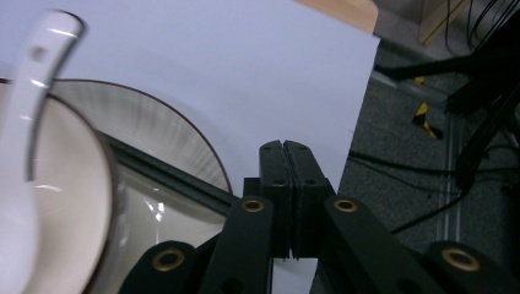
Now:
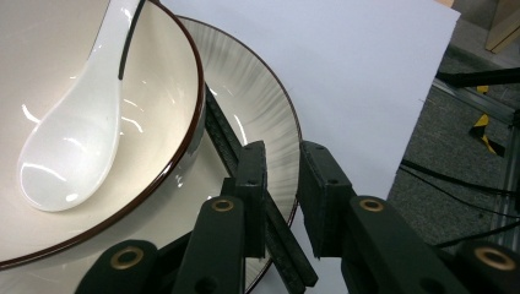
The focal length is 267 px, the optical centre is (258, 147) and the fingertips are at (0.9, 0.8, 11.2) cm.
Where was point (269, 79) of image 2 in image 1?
[199, 140]
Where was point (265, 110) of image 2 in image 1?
[204, 166]
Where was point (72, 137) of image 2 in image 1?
out of view
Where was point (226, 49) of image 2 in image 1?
[153, 111]
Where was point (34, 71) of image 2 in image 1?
out of view
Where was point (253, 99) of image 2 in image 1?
[189, 157]
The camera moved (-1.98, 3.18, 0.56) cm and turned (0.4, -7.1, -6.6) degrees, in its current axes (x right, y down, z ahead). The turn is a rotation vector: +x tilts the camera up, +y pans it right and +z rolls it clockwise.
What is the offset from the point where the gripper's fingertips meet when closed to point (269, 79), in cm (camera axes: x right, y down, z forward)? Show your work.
Match in image 1: (199, 140)
Lens distortion: small
Corrected for the turn = (199, 140) rotated by (-0.4, 7.1, 6.6) degrees = (234, 137)
Parallax in y = 137 - 79 = 58 px
Pixels from centre = 137 - 147 = -10 px
Depth = (focal length * move down - pixels from centre * move ahead) / parallax = (267 * 3.18 - (-10) * 0.56) / 58 = (849.06 - (-5.6)) / 58 = 854.66 / 58 = 14.7 cm
Right of the camera = (x - centre x) * depth / focal length = (269 - 258) * 14.7 / 267 = 0.6 cm
Down from the camera = (y - centre y) * depth / focal length = (79 - 147) * 14.7 / 267 = -3.7 cm
From the fingertips = (right, down, depth) - fingertips = (0.6, -3.7, 14.7) - (0.9, 0.8, 11.2) = (-0.3, -4.5, 3.5) cm
Is that point where the fingertips would close? no
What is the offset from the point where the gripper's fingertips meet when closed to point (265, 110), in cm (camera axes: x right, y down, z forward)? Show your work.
Match in image 1: (204, 166)
Lens distortion: small
Corrected for the turn = (204, 166) rotated by (-0.4, 7.1, 6.6) degrees = (236, 163)
Parallax in y = 163 - 110 = 53 px
Pixels from centre = 163 - 147 = 16 px
Depth = (focal length * move down - pixels from centre * move ahead) / parallax = (267 * 3.18 - 16 * 0.56) / 53 = (849.06 - 8.96) / 53 = 840.1 / 53 = 15.9 cm
Right of the camera = (x - centre x) * depth / focal length = (265 - 258) * 15.9 / 267 = 0.4 cm
Down from the camera = (y - centre y) * depth / focal length = (110 - 147) * 15.9 / 267 = -2.2 cm
From the fingertips = (right, down, depth) - fingertips = (0.4, -2.2, 15.9) - (0.9, 0.8, 11.2) = (-0.5, -3.0, 4.7) cm
Is that point where the fingertips would close? no
